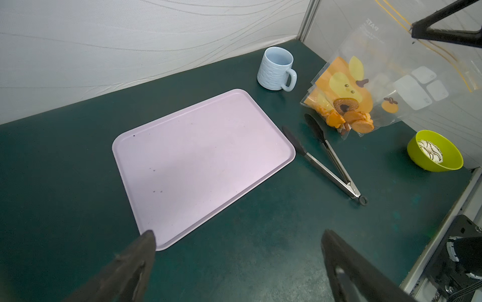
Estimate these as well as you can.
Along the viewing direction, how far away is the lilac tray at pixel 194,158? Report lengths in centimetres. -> About 40.1 centimetres from the camera.
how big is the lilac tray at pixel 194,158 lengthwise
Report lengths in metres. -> I'd say 0.386 metres.
